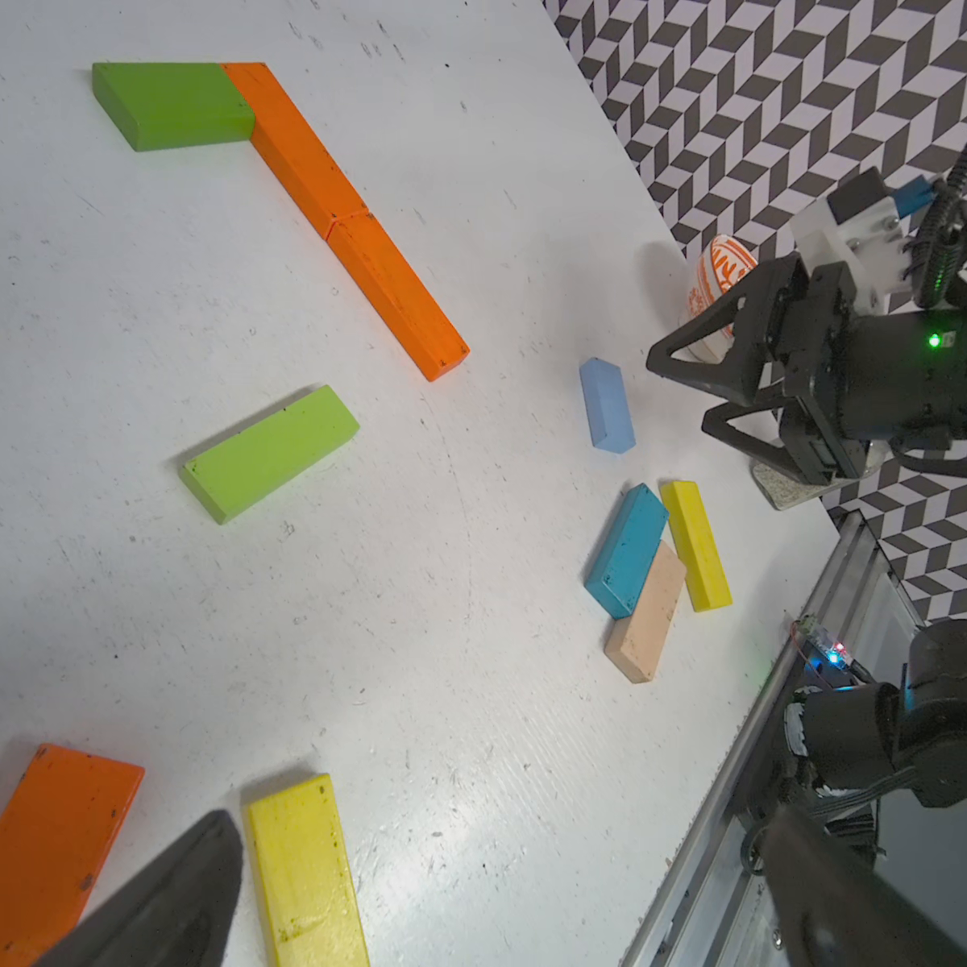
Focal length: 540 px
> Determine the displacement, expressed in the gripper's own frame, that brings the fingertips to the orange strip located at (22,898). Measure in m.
Using the gripper's own axes, the move from the fingertips to the orange strip located at (22,898) is 0.126 meters to the left, 0.066 meters down and 0.025 meters forward.
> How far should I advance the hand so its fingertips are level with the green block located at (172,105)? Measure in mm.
About 245 millimeters, forward only.
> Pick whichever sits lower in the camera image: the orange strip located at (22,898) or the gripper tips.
The orange strip located at (22,898) is lower in the camera image.
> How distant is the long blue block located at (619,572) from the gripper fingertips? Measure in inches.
roughly 9.8 inches
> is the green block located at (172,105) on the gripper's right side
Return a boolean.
False
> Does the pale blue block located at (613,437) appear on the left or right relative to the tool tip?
Right, as far as I can tell.
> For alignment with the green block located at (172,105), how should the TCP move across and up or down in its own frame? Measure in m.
The sideways and vertical offset from the gripper's axis to the green block located at (172,105) is 0.144 meters to the left and 0.134 meters up.
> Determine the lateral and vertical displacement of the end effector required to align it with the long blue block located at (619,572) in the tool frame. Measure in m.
Shift 0.084 meters to the right and 0.089 meters down.
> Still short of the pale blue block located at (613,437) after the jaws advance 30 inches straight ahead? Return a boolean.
False
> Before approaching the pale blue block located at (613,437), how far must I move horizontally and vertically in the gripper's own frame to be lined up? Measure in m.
The sideways and vertical offset from the gripper's axis to the pale blue block located at (613,437) is 0.094 meters to the right and 0.037 meters down.
